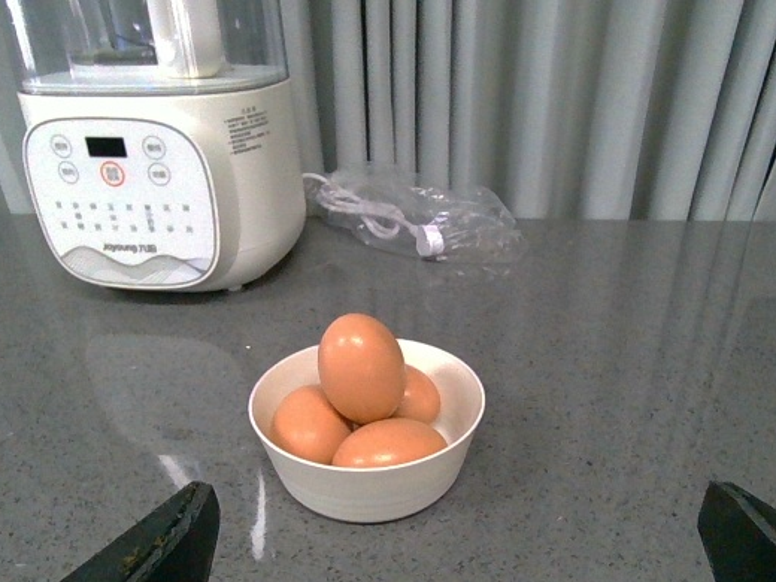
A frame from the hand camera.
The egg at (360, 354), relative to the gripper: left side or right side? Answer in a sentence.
In this image, the egg at (360, 354) sits on the gripper's left.
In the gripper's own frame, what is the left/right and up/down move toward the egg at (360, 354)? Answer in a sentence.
The in-plane displacement from the gripper axis to the egg at (360, 354) amounts to 1.1 in to the left and 2.6 in down.
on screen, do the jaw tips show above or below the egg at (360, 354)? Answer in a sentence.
In the photo, the jaw tips are below the egg at (360, 354).
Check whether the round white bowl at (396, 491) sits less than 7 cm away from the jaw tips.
No.
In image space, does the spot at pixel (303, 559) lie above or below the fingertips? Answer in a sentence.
In the shot, the spot at pixel (303, 559) is below the fingertips.
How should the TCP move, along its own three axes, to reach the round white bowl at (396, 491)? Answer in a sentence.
The hand-frame displacement from the fingertips to the round white bowl at (396, 491) is 0.4 in to the left, 4.6 in down and 5.1 in forward.
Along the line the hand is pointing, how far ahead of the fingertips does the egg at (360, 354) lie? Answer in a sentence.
The forward offset of the egg at (360, 354) from the gripper's fingertips along the approach axis is 6.7 in.
